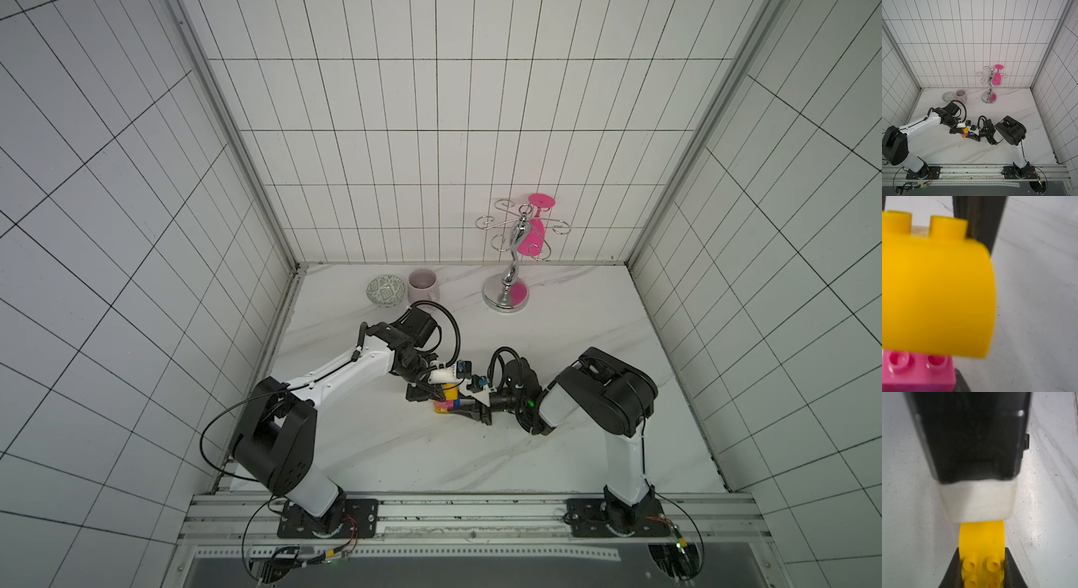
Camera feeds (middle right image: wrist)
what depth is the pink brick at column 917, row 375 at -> Approximately 66 mm.
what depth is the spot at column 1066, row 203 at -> Approximately 512 mm.
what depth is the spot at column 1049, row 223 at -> Approximately 394 mm.
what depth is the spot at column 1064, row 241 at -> Approximately 343 mm.
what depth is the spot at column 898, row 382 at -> Approximately 63 mm.
